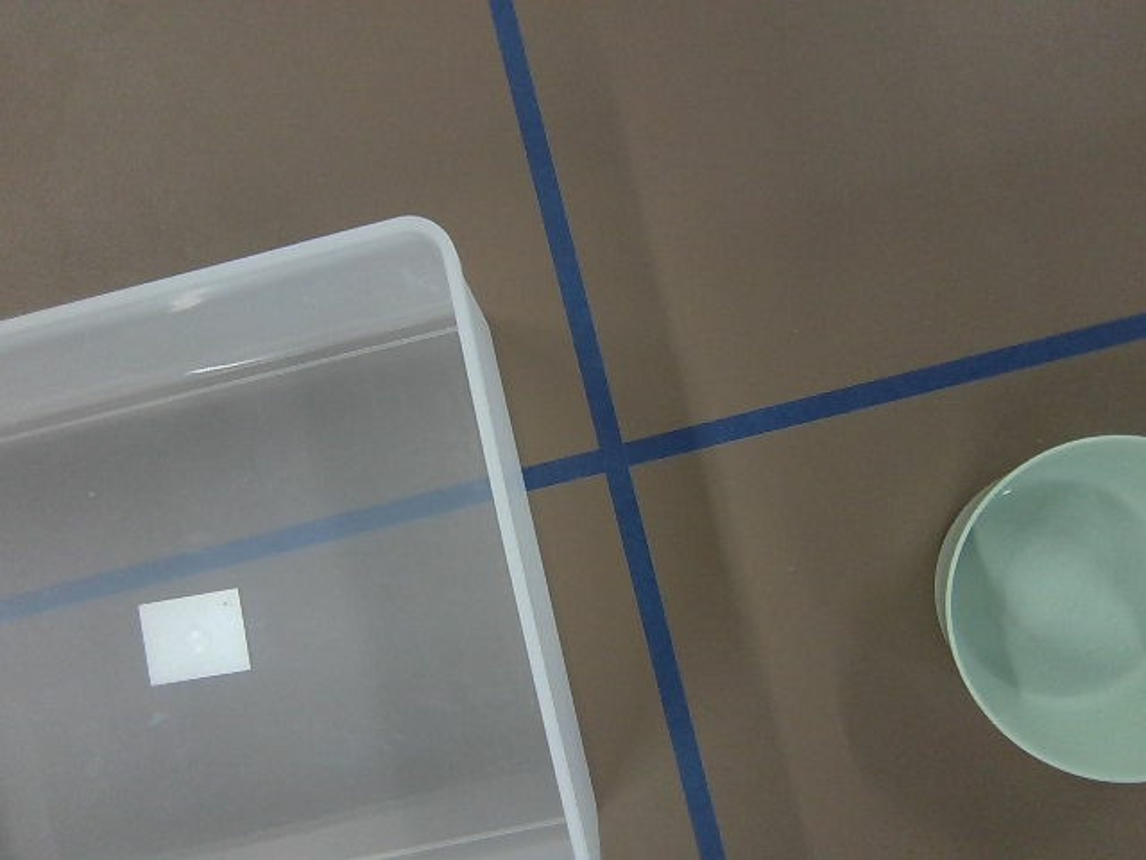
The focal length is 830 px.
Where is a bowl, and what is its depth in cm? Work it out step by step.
Pixel: (1055, 626)
Endpoints: (1040, 455), (1040, 760)
Size in the image = 760 - 455 = 305 px
Actual size ≈ 12.1 cm
Depth = focal length · actual size / size in the image = 830 · 12.1 / 305 = 32.9 cm
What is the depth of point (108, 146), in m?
0.390
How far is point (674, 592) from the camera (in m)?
0.365
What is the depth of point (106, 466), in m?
0.376
